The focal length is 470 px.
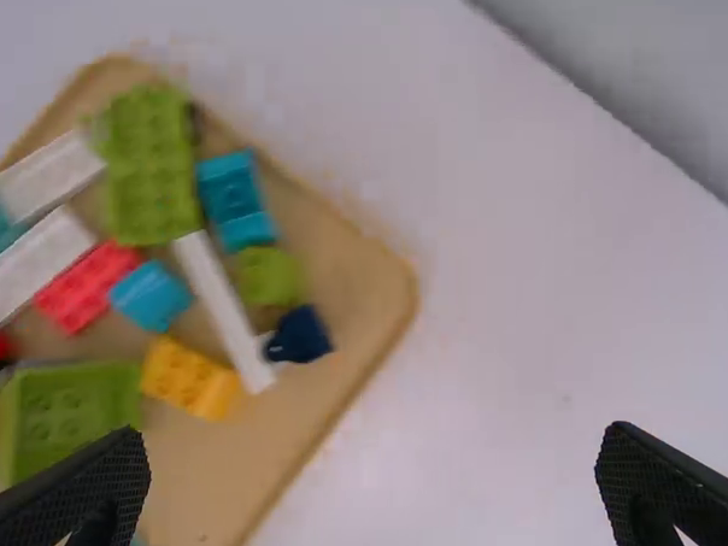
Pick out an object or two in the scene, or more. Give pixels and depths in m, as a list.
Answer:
- yellow-orange brick (191, 377): 0.282 m

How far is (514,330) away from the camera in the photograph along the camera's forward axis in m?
0.315

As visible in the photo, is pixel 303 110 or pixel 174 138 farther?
pixel 303 110

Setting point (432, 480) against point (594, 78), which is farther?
point (594, 78)

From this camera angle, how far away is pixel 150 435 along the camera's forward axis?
0.296 metres

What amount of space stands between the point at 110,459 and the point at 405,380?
9.46 inches

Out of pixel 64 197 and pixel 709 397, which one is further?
pixel 709 397

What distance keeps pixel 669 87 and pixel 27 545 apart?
0.390 meters

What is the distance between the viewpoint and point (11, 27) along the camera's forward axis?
312 mm

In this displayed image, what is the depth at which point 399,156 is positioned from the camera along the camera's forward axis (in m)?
0.320

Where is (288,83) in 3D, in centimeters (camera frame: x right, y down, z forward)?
(-5.1, -12.8, 32.0)

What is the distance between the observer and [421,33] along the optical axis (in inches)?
12.90

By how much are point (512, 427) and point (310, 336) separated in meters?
0.150

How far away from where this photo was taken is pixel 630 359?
12.51 inches

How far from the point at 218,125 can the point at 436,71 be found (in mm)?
153

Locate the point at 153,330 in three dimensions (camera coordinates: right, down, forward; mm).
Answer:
(-129, 36, 290)

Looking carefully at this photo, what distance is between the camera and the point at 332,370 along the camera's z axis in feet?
1.001

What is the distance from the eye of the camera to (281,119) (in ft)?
1.041
